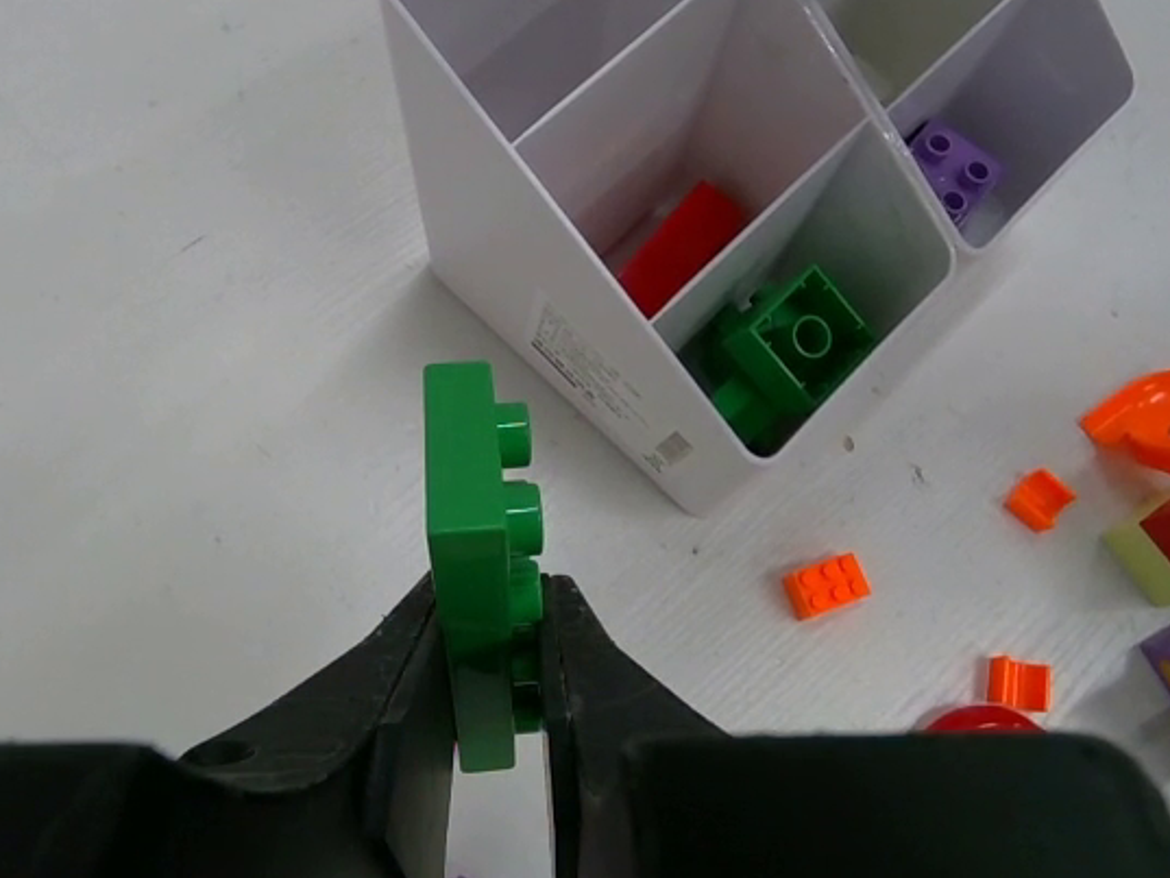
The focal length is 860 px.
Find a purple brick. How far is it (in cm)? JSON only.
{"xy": [961, 171], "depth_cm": 28.7}
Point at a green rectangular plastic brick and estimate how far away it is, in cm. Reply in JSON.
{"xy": [482, 517], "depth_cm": 10.4}
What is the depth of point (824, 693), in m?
0.285
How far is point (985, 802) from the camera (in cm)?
3.2
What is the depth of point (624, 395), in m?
0.258
